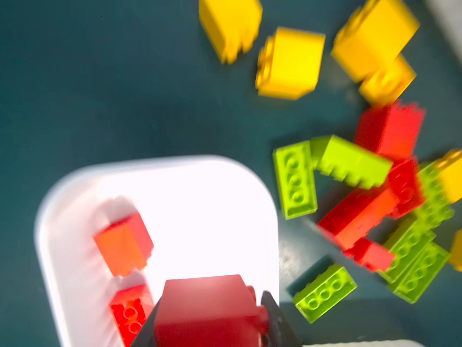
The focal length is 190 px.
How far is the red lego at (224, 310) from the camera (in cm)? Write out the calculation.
Physical size: about 4.4 cm
Edges: (157, 310), (266, 310)
Size in pixels = 266 - 157 = 109 px
Distance = focal length * physical size / size in pixels = 190 * 4.4 / 109 = 7.7 cm
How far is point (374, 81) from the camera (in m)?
0.172
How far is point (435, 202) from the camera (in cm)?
20.2
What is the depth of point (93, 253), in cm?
17.3
